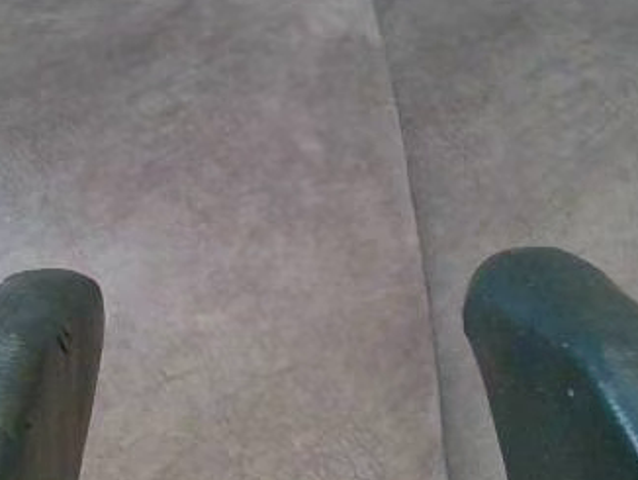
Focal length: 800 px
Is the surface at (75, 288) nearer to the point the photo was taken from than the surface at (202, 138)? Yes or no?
Yes
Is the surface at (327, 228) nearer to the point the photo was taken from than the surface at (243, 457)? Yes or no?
No
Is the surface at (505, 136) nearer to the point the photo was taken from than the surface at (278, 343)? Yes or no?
No
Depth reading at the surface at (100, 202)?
0.414 metres
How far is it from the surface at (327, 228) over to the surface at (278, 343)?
0.073 metres
